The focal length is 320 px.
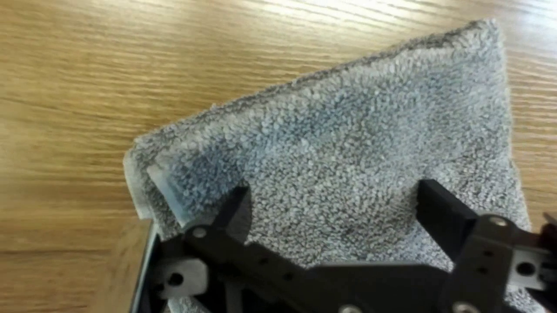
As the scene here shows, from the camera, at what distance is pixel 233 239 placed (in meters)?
0.107

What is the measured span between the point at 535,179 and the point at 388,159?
0.381 feet

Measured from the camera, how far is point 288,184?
0.159 m

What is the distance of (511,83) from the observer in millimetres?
191

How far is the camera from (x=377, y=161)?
0.162 m

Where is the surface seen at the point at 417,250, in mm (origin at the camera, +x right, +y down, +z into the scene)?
(75, 50, 173)

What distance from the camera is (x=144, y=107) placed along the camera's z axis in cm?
16.8

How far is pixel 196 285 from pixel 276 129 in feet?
0.249

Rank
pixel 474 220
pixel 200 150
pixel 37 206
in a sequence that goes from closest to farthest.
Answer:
1. pixel 474 220
2. pixel 200 150
3. pixel 37 206

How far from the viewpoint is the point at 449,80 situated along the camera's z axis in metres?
0.160

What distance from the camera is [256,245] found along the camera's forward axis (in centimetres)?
9.8

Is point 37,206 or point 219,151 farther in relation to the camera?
point 37,206

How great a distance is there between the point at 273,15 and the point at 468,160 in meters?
0.129

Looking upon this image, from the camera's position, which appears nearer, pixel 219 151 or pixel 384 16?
pixel 219 151

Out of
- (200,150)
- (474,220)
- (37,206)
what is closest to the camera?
(474,220)

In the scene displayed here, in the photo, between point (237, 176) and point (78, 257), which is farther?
point (78, 257)

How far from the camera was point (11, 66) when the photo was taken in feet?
0.511

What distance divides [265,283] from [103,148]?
0.419 feet

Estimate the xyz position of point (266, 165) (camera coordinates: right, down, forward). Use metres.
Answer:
(-0.007, 0.004, 0.156)

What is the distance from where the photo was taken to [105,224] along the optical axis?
0.179 meters

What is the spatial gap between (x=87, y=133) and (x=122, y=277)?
0.108m

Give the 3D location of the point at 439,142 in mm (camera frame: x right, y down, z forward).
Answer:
(83, -8, 167)

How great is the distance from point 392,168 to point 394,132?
0.061 feet
